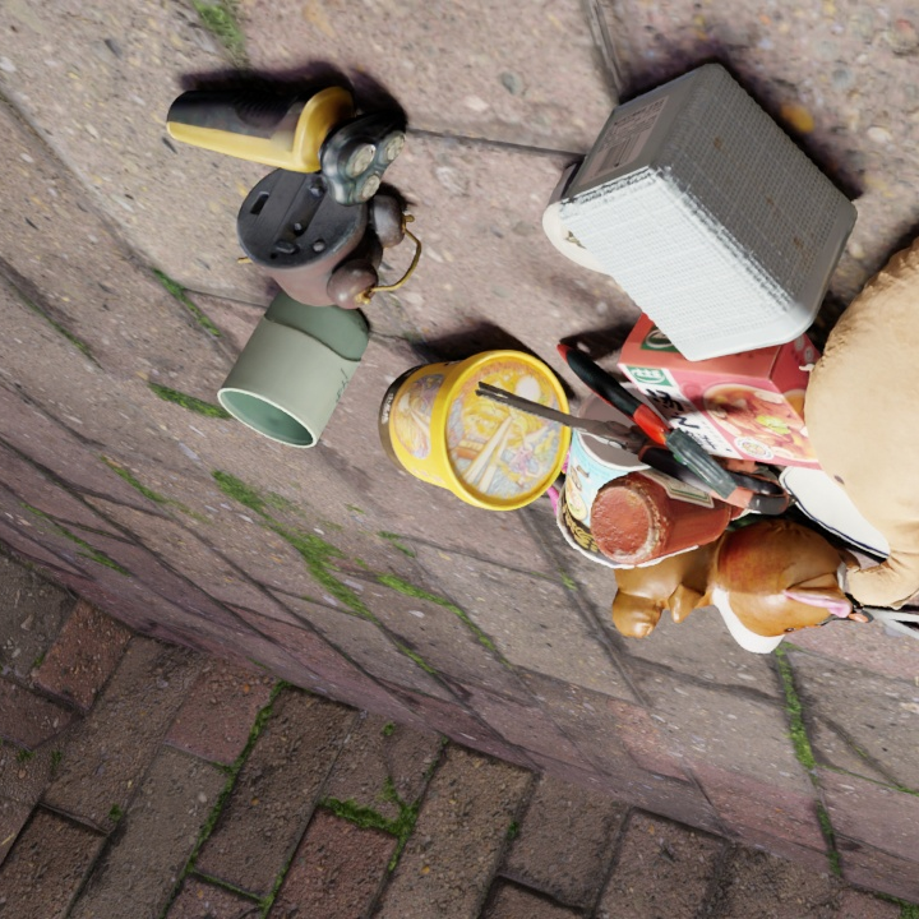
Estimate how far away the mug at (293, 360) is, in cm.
92.7
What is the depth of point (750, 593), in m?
0.884
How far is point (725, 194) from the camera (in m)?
0.531
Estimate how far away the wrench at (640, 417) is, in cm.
73.1
